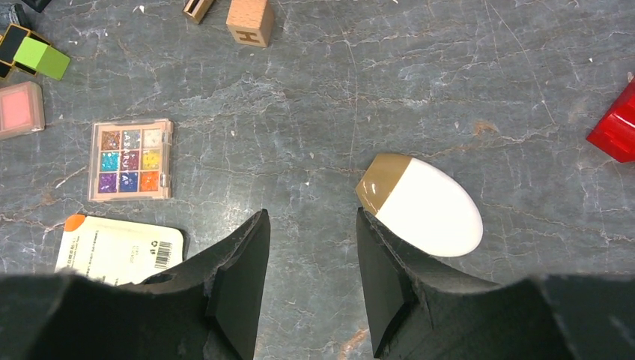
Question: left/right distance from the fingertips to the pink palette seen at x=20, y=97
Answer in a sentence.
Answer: With respect to the gripper tips, the lateral displacement of the pink palette seen at x=20, y=97 is 0.270 m to the left.

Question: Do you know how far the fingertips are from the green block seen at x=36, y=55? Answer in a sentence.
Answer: The distance from the fingertips to the green block seen at x=36, y=55 is 0.309 m.

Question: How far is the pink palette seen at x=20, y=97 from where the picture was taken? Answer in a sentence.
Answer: In camera coordinates, the pink palette seen at x=20, y=97 has a depth of 0.296 m.

